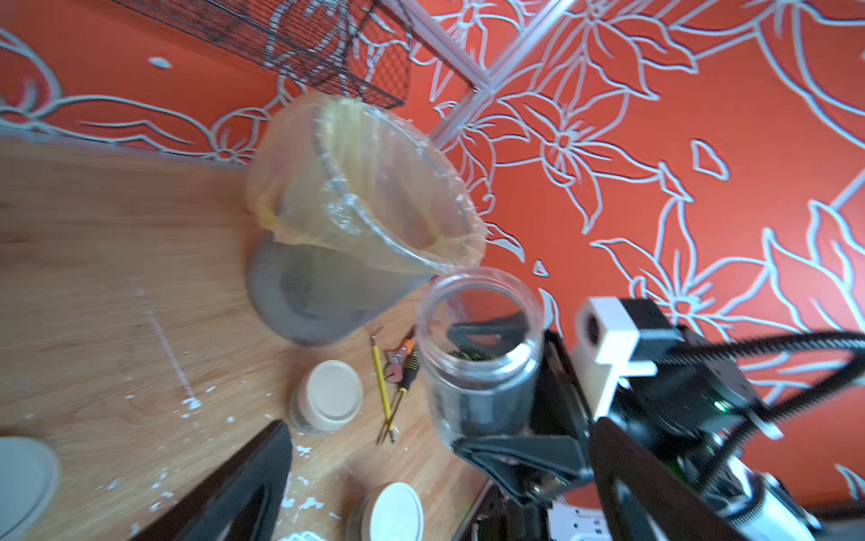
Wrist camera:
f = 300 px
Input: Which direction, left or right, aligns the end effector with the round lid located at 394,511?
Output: left
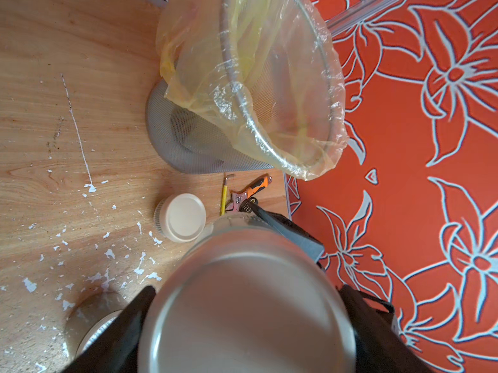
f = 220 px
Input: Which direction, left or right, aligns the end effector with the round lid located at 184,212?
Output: left
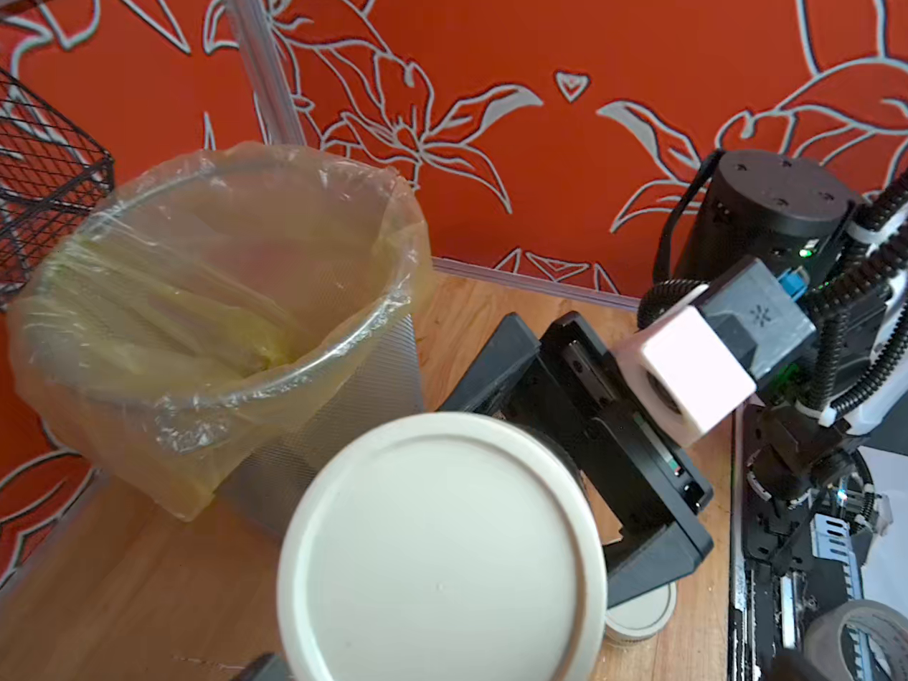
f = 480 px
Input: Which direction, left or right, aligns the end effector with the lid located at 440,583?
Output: left
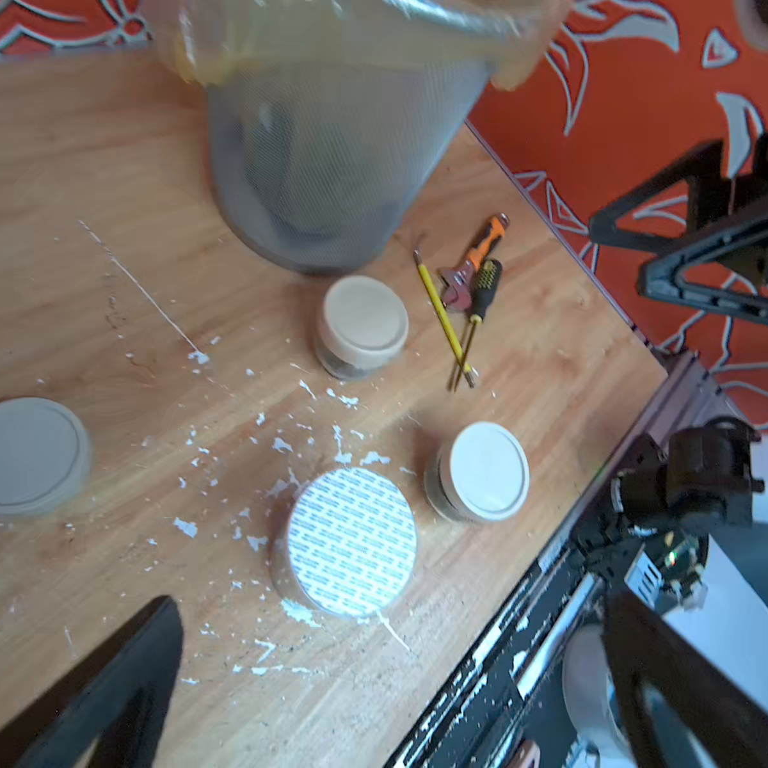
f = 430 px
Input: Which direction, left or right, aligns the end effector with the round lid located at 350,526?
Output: left
